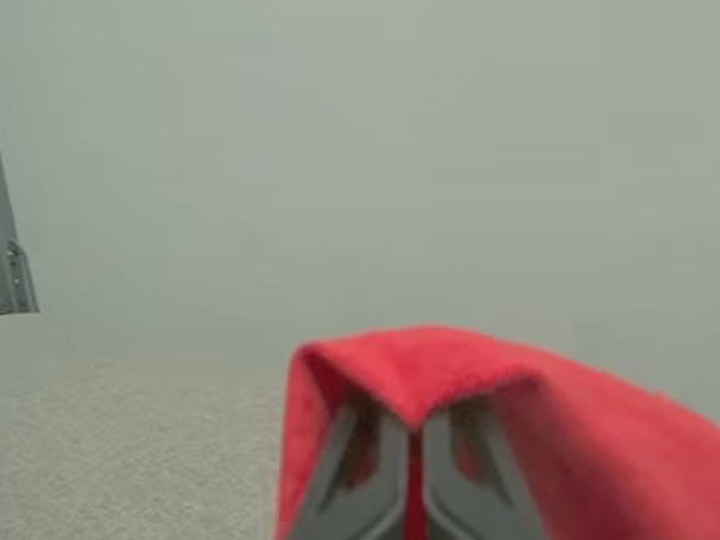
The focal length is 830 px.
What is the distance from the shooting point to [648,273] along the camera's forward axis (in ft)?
1.988

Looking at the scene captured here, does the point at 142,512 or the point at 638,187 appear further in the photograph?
the point at 638,187

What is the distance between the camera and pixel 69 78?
2.896 ft

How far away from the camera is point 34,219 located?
100.3 centimetres

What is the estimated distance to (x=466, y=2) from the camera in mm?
611

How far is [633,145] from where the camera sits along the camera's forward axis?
0.580 metres

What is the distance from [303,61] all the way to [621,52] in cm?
27.0

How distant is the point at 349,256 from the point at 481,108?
19.3 cm

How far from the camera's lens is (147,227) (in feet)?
2.934

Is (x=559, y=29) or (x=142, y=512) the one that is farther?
(x=559, y=29)

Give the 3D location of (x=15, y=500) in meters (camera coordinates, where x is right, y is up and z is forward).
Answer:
(-0.158, -0.106, 0.379)

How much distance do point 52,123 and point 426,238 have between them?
0.470 m

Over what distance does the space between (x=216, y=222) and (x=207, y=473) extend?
466 millimetres

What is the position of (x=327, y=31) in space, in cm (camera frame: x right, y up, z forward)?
(-2.6, 19.4, 68.8)

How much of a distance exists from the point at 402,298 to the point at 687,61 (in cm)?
30.8

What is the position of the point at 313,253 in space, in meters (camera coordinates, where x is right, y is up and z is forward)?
(-0.042, 0.015, 0.777)

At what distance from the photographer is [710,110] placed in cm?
54.5

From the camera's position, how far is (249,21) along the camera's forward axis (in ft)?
2.390

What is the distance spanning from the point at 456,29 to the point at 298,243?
256 mm

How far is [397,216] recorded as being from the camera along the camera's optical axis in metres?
0.709
